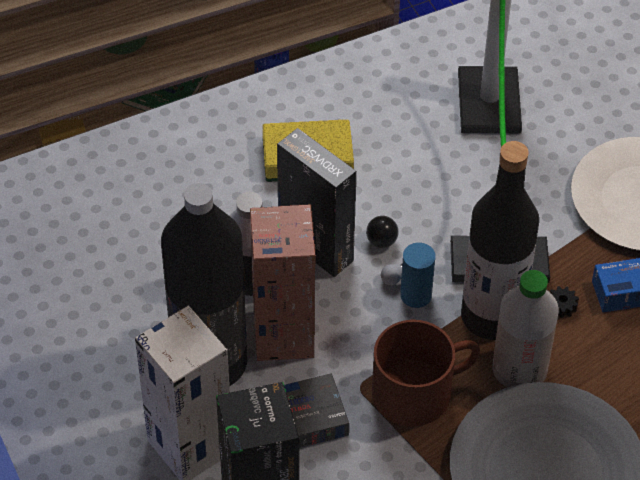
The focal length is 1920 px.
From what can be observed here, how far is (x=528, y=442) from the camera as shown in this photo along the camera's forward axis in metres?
2.178

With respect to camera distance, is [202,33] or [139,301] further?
[202,33]

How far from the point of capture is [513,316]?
213.2 cm

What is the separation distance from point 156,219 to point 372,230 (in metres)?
0.272

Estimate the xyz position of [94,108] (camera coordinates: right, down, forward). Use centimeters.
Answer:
(-40.6, -23.6, 344.5)

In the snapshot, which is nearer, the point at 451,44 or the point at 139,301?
the point at 139,301

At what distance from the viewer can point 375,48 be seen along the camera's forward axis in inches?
100.64

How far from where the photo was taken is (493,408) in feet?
7.192

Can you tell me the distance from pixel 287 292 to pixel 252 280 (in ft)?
0.421

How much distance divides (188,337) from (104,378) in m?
0.252

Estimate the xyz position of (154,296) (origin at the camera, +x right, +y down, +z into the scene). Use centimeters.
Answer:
(-19.9, 6.8, 230.6)

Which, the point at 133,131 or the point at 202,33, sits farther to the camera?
the point at 202,33

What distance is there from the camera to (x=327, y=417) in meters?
2.172

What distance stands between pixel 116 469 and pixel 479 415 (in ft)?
1.366

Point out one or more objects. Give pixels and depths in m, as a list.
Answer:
- gear [567, 300]: 2.287 m
- cylinder [417, 275]: 2.246 m

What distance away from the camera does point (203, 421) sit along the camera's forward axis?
2080mm

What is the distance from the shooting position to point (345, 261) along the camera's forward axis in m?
2.322

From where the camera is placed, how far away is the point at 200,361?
199.9cm
